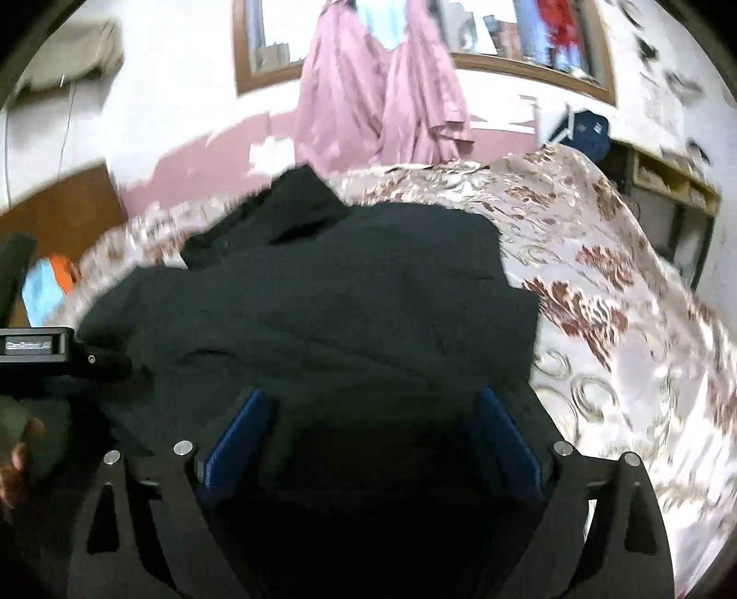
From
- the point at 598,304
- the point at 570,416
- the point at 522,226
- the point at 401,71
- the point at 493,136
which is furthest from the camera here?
the point at 493,136

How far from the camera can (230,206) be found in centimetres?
80.8

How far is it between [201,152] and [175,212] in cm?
33.6

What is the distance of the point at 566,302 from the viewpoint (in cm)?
29.7

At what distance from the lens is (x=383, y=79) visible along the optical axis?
79.6cm

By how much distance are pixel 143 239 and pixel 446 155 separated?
125.8 cm

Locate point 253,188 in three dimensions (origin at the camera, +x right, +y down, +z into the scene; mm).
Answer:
(-517, -538, 1089)

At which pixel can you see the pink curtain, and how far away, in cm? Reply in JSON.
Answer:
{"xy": [383, 92], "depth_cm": 82.2}

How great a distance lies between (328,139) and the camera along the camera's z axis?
940 mm

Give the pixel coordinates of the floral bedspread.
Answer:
(622, 300)

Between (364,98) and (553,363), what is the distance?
1.054 meters

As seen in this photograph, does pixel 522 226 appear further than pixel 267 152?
No

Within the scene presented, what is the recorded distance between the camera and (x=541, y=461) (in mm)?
63

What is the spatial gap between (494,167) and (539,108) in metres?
0.417

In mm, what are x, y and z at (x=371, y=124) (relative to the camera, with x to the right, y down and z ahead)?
(5, -698, 898)

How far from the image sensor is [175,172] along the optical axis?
100.9cm

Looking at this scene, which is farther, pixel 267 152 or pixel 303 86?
pixel 267 152

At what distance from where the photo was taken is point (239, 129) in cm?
93.2

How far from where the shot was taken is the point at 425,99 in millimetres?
805
